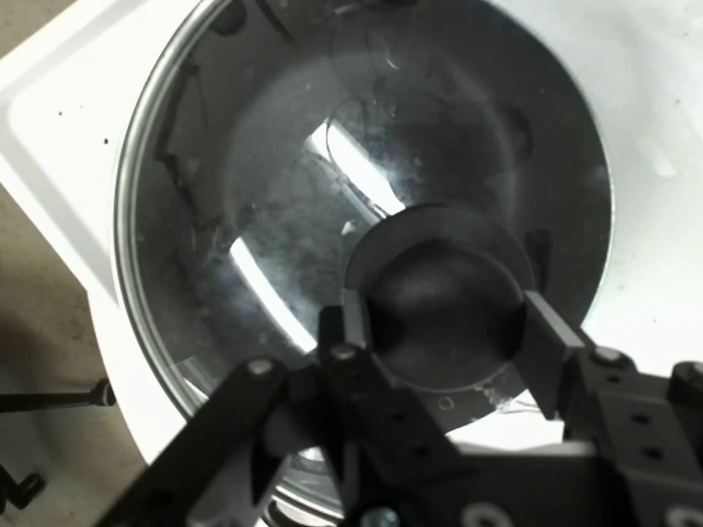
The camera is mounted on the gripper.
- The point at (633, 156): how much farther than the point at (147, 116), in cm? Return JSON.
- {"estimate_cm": 13.0}
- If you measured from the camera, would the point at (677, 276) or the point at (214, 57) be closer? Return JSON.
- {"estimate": "point at (214, 57)"}
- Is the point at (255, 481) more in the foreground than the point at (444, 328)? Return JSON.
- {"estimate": true}
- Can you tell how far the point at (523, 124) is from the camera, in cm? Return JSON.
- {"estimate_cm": 26.9}
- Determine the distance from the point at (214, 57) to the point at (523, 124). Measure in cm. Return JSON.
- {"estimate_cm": 15.1}
